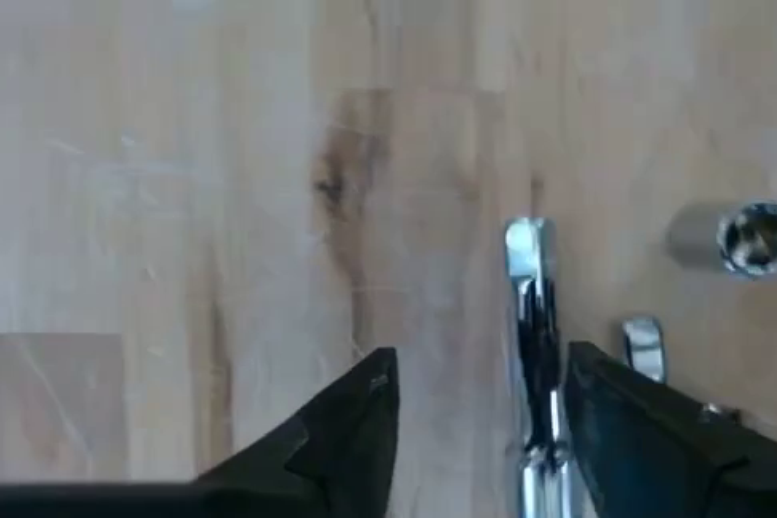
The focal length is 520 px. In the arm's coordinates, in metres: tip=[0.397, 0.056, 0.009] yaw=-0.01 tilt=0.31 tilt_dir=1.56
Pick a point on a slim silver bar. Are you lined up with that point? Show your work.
Slim silver bar: pixel (533, 366)
Where the gripper would land: (470, 362)
Offset right in the picture ≈ 0.015 m
Offset up in the picture ≈ -0.001 m
Picture right, in the arm's axes = (cos(yaw), sin(yaw)) = (cos(-0.01), sin(-0.01)) = (1.000, -0.010)
Picture up, in the arm's axes = (-sin(yaw), cos(yaw)) = (0.010, 1.000)
Move = offset right × picture right + offset up × picture up = 0.015 × (1.000, -0.010) + (-0.001) × (0.010, 1.000) = (0.015, -0.001) m
New position = tip + move = (0.397, 0.056) + (0.015, -0.001) = (0.412, 0.055) m
Length of the move = √(0.015² + (-0.001)²) = 0.015 m
Lined up (within 0.02 m)? 0.015 < 0.02, so yes
